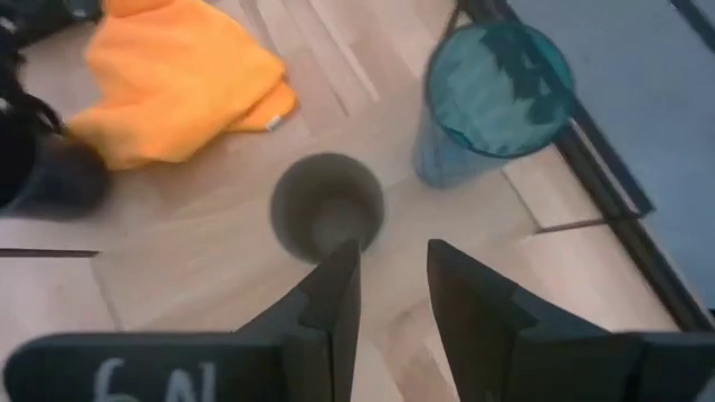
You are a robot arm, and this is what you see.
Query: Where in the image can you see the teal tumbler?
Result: (492, 94)
